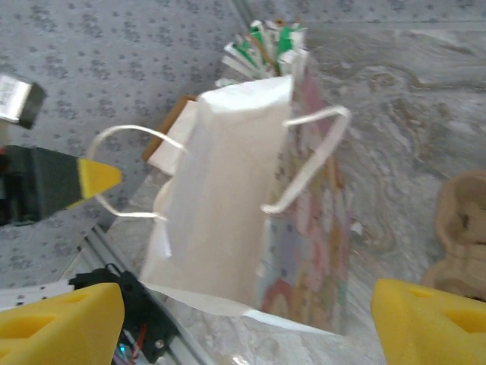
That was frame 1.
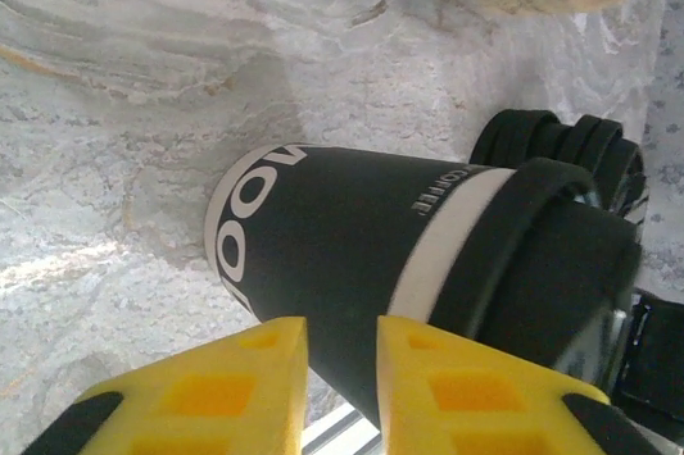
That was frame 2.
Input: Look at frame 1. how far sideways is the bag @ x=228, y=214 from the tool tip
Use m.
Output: left by 0.019m
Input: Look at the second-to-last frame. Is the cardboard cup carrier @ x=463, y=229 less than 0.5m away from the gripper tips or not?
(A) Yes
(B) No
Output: A
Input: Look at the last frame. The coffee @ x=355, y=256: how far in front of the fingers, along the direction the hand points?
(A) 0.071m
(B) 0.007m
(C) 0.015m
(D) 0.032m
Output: D
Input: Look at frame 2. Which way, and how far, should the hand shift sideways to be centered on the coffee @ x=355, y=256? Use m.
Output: right by 0.003m
